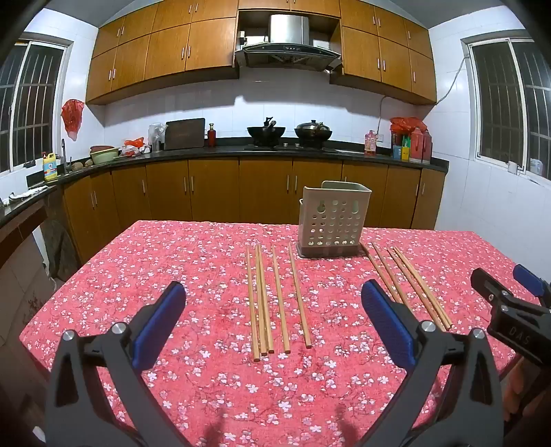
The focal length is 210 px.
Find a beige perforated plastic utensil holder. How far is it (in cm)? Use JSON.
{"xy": [333, 210], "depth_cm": 38.1}
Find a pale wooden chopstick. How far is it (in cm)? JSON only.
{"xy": [249, 276], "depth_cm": 34.7}
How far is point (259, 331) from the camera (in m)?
0.245
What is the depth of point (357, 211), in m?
0.386
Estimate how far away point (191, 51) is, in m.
1.204
